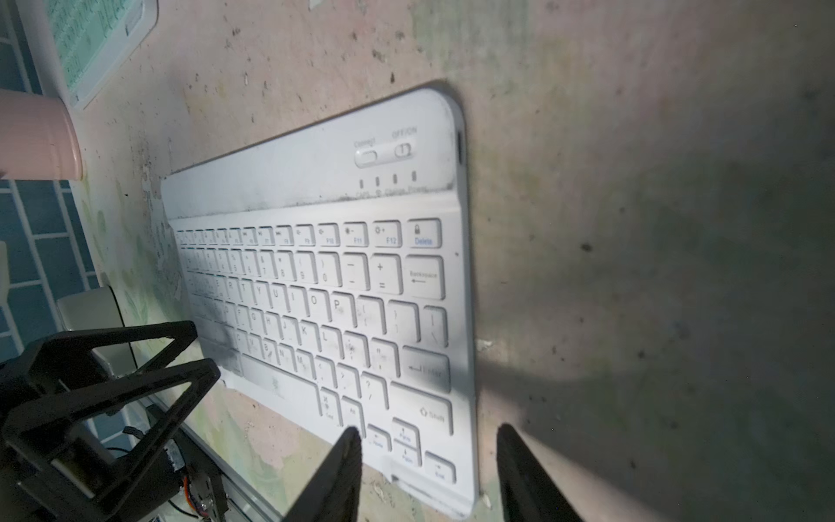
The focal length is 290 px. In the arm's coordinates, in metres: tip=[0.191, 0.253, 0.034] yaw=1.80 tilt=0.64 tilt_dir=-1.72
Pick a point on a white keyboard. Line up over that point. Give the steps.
White keyboard: pixel (320, 223)
Spot straight below the gripper: (450, 406)
Error right in the picture ≈ -0.065 m
Error up in the picture ≈ 0.060 m
Picture right, in the arm's axes = (cos(yaw), sin(yaw)) = (cos(1.80), sin(1.80)) = (-0.227, 0.974)
Picture up, in the arm's axes = (-sin(yaw), cos(yaw)) = (-0.974, -0.227)
Move = error right × picture right + error up × picture up = -0.065 × (-0.227, 0.974) + 0.060 × (-0.974, -0.227) = (-0.044, -0.077) m
Target = tip + move = (0.191, 0.253) + (-0.044, -0.077) = (0.147, 0.176) m
Length of the move = √((-0.044)² + (-0.077)²) = 0.089 m
Lined up already (within 0.02 m)? 0.089 ≥ 0.02, so no
